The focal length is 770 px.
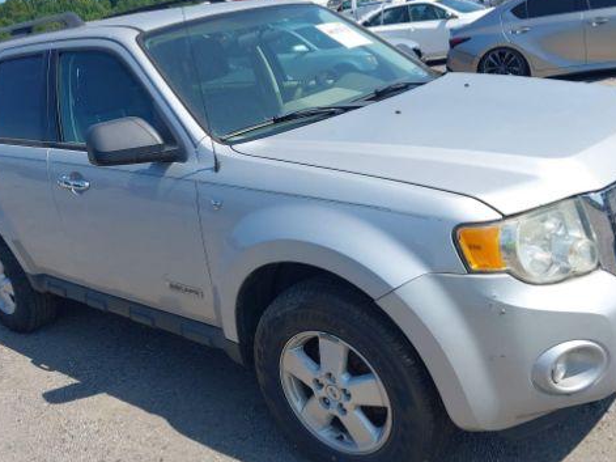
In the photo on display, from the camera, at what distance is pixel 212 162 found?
10.3 feet

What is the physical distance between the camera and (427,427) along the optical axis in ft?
8.99

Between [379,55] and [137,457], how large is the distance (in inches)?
94.6

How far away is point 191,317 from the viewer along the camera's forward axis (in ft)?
11.6

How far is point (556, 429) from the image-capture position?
10.7 feet

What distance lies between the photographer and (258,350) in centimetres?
317

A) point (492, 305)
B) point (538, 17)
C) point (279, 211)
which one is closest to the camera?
point (492, 305)

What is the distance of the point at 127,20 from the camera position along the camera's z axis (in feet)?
12.9

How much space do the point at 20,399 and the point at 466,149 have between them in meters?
2.89

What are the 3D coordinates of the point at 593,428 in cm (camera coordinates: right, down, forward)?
(118, 82, 325)

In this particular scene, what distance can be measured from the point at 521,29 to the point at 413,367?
30.5 feet

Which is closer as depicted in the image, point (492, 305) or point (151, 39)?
point (492, 305)

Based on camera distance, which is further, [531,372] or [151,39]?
[151,39]

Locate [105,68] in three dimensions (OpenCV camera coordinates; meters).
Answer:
(-0.99, -0.79, 3.72)

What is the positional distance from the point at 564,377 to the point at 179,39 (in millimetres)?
2304

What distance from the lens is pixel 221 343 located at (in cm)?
339

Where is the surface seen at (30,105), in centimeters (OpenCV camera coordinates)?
(-155, -70, 424)

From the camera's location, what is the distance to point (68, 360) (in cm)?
460

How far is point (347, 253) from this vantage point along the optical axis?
265cm

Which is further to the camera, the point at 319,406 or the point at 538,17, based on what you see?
the point at 538,17

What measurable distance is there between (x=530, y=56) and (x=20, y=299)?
8290 millimetres

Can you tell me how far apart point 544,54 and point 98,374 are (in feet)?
27.8

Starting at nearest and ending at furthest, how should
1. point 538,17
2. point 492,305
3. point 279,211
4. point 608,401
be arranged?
1. point 492,305
2. point 279,211
3. point 608,401
4. point 538,17
